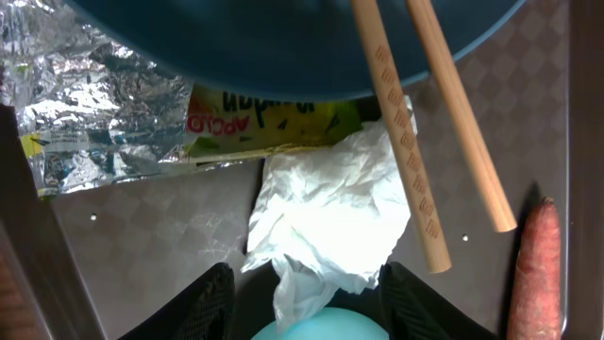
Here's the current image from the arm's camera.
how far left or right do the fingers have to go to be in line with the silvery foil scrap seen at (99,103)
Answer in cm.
7.7 cm to the left.
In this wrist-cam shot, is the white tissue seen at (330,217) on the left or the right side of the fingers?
Right.
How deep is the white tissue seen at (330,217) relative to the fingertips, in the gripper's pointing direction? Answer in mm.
Around 43 mm.
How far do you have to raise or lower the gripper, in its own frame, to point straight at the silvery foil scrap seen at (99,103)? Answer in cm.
4.4 cm up.
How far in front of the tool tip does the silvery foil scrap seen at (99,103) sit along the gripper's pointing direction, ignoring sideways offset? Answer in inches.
Around 1.8 in.
